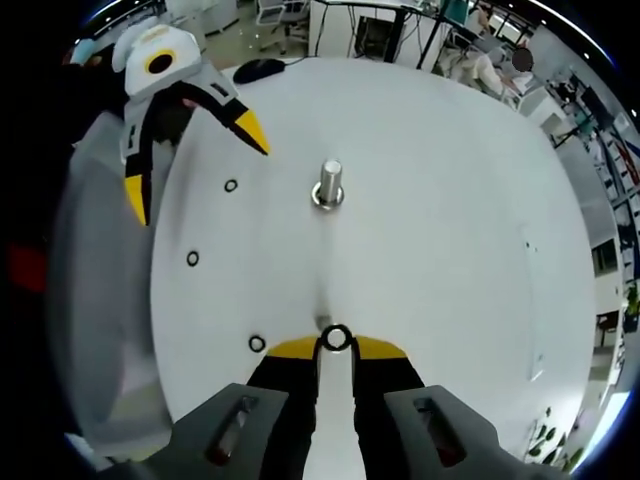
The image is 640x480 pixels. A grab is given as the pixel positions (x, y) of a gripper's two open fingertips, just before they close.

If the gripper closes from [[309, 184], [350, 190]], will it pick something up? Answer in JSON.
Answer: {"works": true}

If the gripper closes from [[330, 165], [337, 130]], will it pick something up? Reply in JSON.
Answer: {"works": false, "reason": "misses"}

